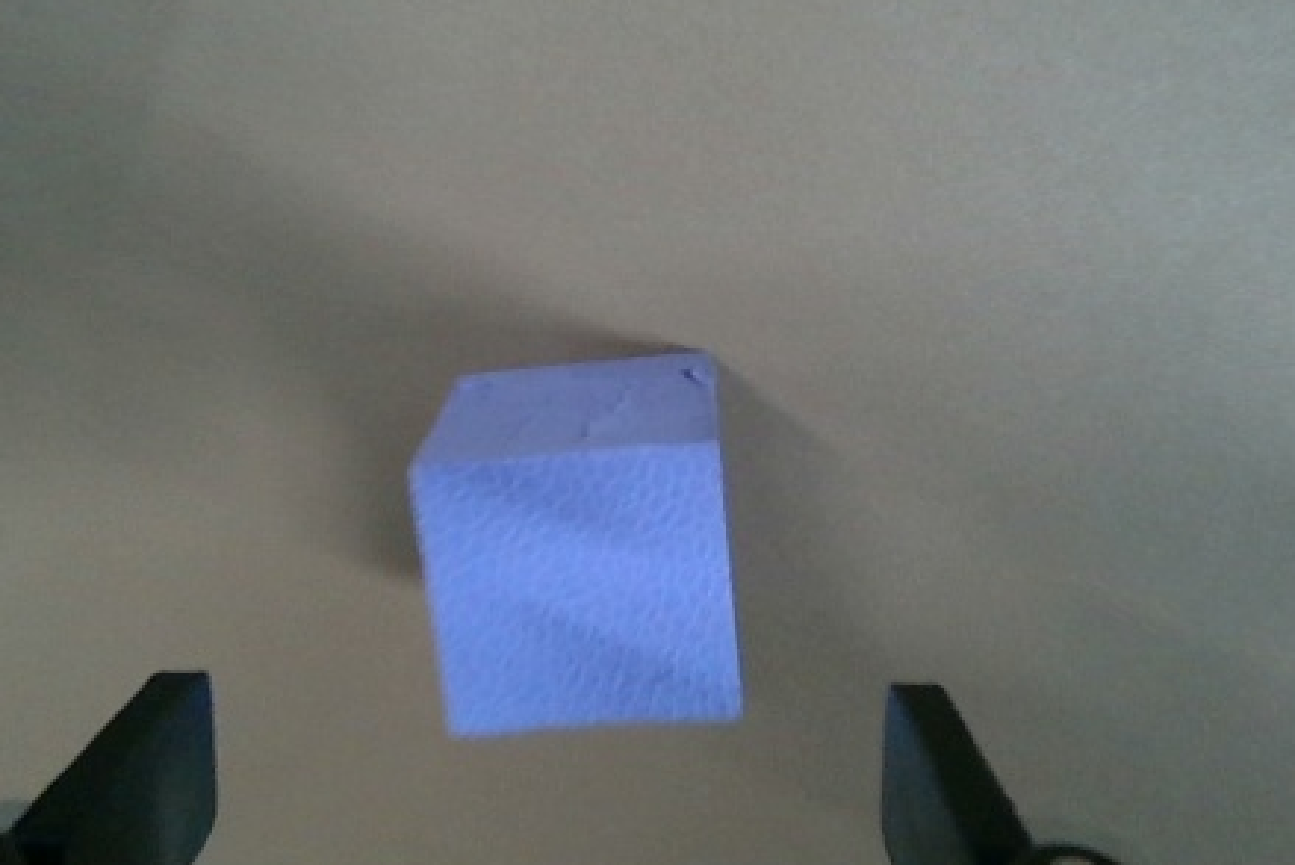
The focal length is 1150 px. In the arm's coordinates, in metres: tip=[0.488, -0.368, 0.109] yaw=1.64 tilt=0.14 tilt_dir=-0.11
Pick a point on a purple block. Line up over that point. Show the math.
Purple block: at (579, 544)
Spot straight below the gripper: (574, 578)
Gap right in the image ≈ 0.001 m
Gap up in the image ≈ 0.007 m
Image right, in the arm's axes = (cos(yaw), sin(yaw)) = (cos(1.64), sin(1.64)) = (-0.069, 0.998)
Image up, in the arm's axes = (-sin(yaw), cos(yaw)) = (-0.998, -0.069)
Move = gap right × image right + gap up × image up = 0.001 × (-0.069, 0.998) + 0.007 × (-0.998, -0.069) = (-0.007, 0.001) m
New position = tip + move = (0.488, -0.368) + (-0.007, 0.001) = (0.481, -0.367) m
Distance to move = √((-0.007)² + 0.001²) = 0.007 m
Lined up already (within 0.02 m)? 0.007 < 0.02, so yes
